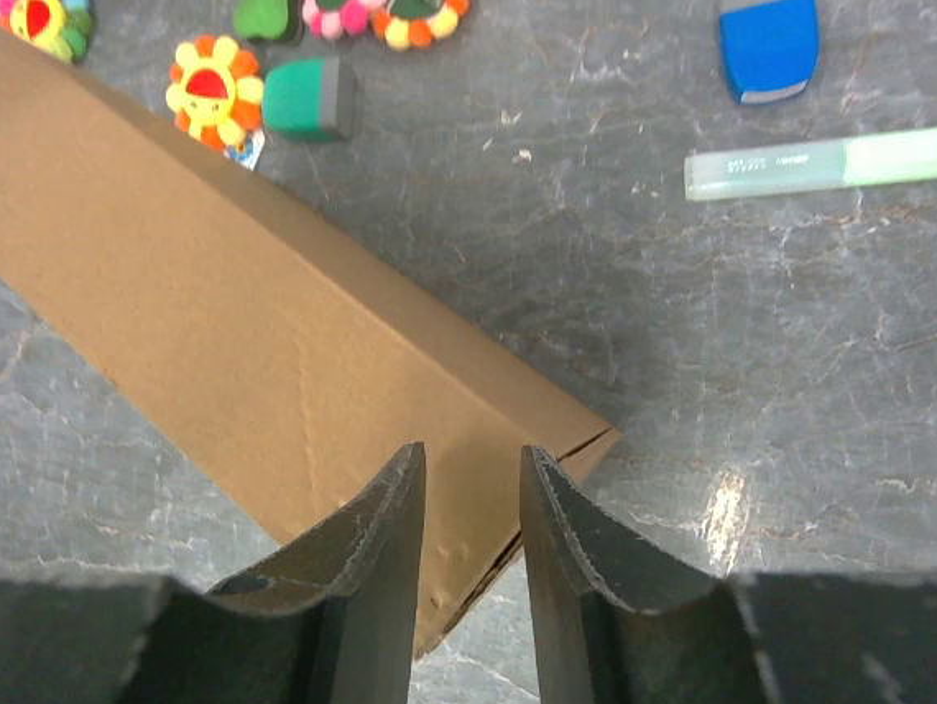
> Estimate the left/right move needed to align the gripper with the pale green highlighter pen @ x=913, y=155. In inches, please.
Right: 7.9 inches.
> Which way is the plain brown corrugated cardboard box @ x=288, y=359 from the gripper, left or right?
Left.
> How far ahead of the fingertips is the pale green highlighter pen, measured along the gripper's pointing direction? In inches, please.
7.1 inches.
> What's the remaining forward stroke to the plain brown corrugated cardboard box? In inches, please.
1.3 inches.
